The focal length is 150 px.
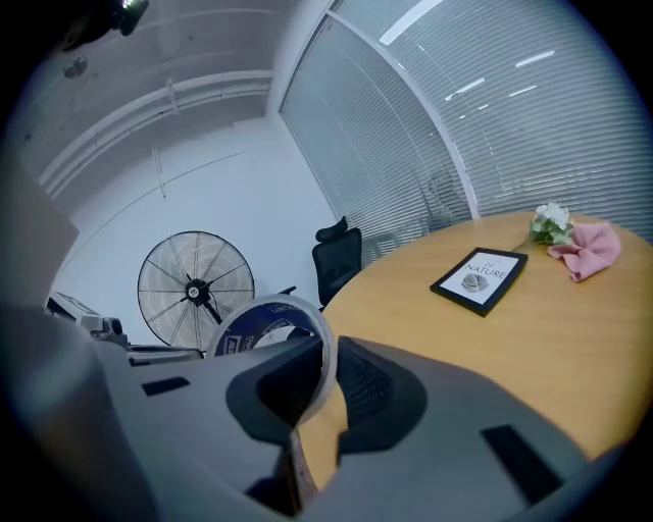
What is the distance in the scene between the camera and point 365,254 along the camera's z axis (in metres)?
1.39

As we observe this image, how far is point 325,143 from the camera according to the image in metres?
1.04

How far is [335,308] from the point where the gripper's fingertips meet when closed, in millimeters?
405

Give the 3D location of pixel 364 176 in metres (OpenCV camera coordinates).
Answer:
(0.244, -0.581, 0.971)

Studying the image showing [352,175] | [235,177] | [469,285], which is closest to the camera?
[469,285]

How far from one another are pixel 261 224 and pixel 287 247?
0.31 meters

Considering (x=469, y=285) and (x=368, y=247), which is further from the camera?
(x=368, y=247)

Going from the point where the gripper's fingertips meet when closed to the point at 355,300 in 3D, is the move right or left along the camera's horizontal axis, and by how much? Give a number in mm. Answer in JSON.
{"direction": "right", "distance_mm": 91}

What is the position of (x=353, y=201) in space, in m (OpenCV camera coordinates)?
(0.193, -0.475, 1.173)

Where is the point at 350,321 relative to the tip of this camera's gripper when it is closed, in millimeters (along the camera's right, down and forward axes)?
(63, 109, 285)

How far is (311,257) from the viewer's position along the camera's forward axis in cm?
143.5

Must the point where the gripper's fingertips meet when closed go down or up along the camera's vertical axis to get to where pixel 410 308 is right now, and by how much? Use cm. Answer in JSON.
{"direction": "down", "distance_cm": 5.6}

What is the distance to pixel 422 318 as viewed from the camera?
0.28 m

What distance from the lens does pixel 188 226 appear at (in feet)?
3.41

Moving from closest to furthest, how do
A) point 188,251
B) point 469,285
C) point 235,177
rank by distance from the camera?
point 469,285 → point 188,251 → point 235,177

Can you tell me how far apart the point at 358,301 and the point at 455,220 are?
69.6 cm

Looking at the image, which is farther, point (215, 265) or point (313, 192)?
point (313, 192)

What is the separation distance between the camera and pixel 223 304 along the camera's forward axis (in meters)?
0.90

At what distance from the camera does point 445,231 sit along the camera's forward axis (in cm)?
60.3

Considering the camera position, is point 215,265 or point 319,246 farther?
point 319,246

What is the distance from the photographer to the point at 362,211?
116.0 centimetres

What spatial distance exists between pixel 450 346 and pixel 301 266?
1.30 m

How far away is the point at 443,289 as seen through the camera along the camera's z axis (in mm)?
300

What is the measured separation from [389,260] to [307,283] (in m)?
0.93

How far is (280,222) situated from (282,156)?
720 millimetres

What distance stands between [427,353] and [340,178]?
1.25 m

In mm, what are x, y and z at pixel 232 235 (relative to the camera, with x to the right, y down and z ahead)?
(-844, -225, 1197)
